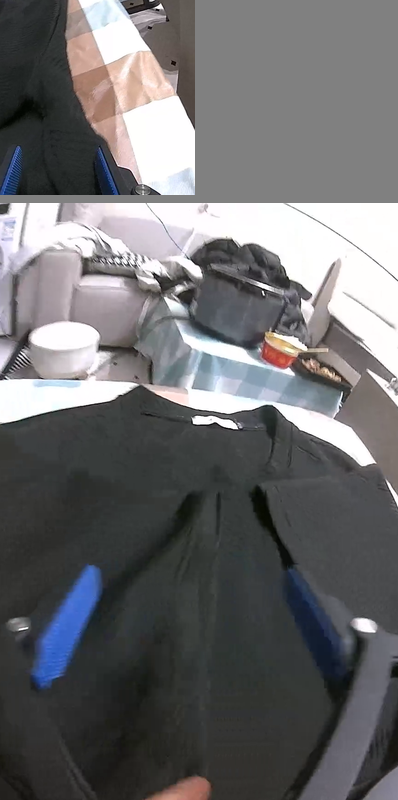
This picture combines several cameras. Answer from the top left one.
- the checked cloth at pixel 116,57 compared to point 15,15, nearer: the checked cloth at pixel 116,57
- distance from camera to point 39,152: 0.182 m
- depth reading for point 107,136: 0.190 m
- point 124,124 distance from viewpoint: 0.193 m
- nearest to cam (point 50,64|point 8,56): point 50,64
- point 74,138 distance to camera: 0.170 m
